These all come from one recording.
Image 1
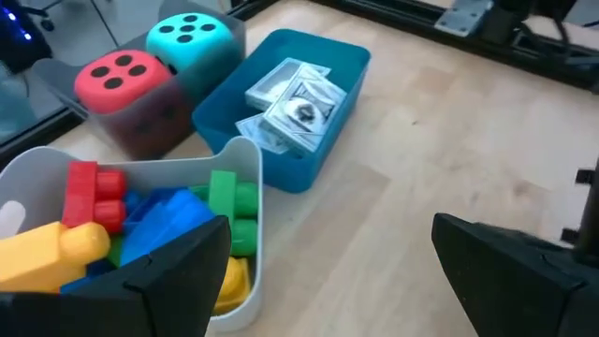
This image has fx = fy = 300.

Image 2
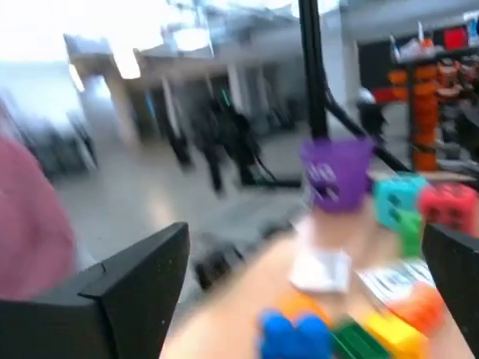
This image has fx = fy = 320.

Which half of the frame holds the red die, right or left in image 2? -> right
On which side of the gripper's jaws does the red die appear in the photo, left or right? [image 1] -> left
